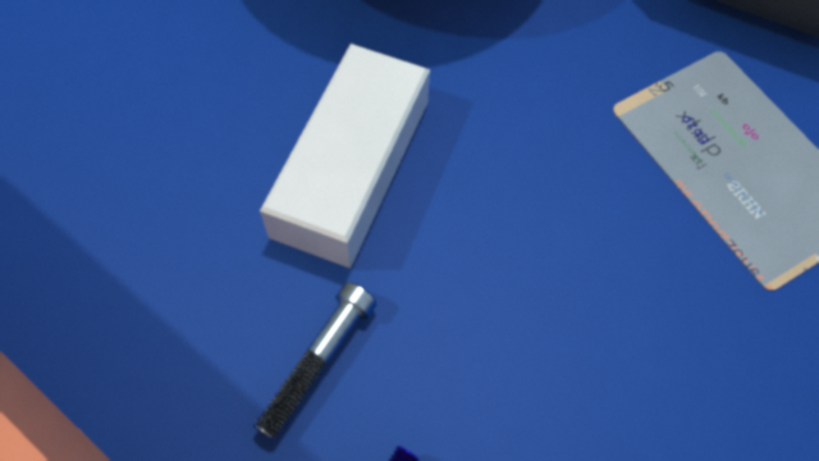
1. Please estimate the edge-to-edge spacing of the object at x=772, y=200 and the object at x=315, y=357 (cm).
11.4
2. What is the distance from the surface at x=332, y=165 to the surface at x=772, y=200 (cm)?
15.4
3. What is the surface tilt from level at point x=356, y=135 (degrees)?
0
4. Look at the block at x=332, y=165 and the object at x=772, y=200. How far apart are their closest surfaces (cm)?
6.9
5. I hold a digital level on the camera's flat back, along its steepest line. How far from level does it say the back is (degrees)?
27
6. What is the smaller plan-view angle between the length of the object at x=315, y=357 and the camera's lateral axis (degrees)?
58
